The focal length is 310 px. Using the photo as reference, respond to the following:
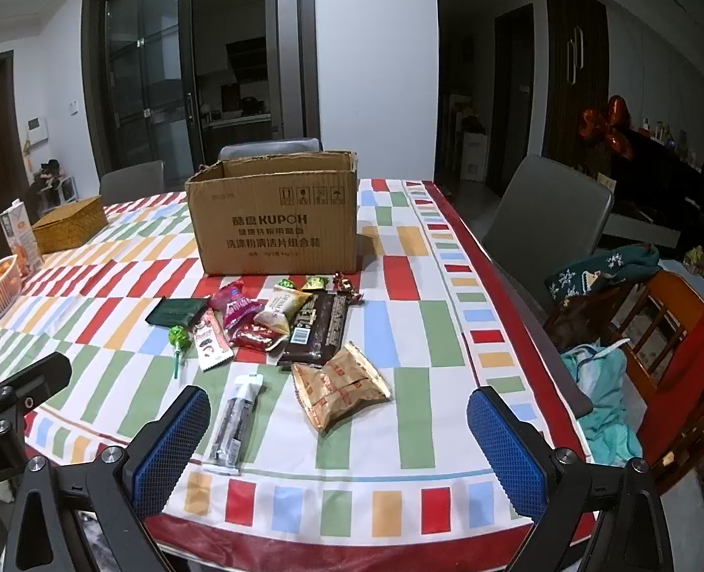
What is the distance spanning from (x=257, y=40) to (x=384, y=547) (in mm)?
4081

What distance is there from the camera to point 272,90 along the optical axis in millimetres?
1540

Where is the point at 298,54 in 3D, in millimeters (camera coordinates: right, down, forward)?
(-263, -1215, 1302)

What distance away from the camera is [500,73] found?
2553 mm

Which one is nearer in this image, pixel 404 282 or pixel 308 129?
pixel 404 282

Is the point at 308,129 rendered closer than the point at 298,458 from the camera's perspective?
No

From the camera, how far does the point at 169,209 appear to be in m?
0.731

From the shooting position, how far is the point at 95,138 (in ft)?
4.546

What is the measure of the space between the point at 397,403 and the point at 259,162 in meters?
0.429

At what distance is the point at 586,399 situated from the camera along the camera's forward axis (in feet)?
0.813

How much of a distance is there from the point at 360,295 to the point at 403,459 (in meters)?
0.213

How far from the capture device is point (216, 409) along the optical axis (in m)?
0.262

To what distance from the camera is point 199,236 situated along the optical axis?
1.338 feet

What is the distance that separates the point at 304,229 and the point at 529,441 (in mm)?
370

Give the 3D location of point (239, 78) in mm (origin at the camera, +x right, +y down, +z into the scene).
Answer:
(-1329, -2535, 3018)

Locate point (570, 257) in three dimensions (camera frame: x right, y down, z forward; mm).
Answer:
(536, -72, 630)

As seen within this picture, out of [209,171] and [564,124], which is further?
[564,124]

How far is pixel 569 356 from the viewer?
511 mm

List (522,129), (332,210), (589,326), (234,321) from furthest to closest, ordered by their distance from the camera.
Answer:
(522,129), (589,326), (332,210), (234,321)

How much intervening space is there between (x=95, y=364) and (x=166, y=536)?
249 millimetres

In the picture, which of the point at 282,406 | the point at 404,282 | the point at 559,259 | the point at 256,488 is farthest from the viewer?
the point at 559,259

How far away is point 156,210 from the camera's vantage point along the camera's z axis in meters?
0.741

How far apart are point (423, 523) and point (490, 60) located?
3.955m
